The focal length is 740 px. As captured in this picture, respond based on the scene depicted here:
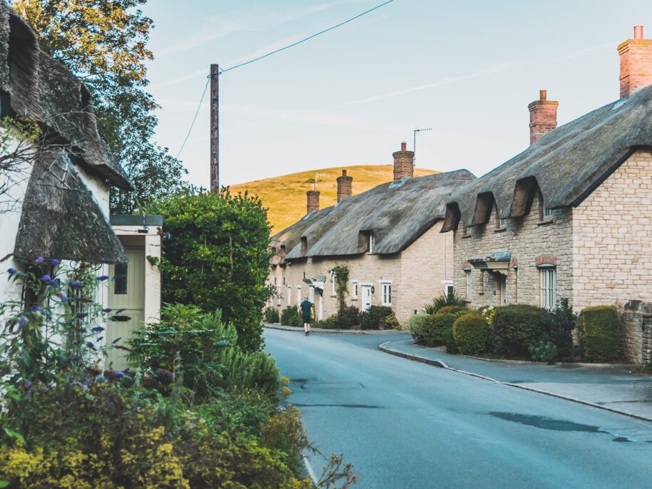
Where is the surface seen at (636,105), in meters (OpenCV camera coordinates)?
(9.49, -4.24, 22.59)

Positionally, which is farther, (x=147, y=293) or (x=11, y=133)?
(x=147, y=293)

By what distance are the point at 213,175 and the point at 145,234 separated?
604 centimetres

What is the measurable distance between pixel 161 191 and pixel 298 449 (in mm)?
25413

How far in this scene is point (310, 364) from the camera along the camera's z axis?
20716mm

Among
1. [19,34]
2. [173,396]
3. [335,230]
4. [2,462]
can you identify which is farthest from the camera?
[335,230]

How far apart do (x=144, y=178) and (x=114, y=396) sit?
1130 inches

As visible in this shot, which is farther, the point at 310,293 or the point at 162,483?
the point at 310,293

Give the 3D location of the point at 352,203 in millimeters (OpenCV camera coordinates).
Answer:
(1913, -2951, 53270)

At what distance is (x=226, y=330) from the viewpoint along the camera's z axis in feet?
41.3

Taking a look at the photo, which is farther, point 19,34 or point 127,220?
point 127,220

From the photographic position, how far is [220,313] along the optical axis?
12.5 metres

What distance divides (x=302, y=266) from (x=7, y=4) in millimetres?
42531

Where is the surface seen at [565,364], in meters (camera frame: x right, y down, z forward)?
(6.51, 3.27, 20.06)

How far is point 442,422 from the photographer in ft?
38.9

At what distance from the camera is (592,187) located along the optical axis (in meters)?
20.8

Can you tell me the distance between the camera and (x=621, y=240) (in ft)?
69.3

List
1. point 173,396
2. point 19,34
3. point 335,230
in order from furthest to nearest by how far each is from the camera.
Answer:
point 335,230
point 19,34
point 173,396

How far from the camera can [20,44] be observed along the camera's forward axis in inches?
407

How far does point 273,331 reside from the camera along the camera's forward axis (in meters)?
41.4

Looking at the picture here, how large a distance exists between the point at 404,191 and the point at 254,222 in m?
31.2

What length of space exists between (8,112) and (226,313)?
606cm

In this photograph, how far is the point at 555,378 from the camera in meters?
17.5
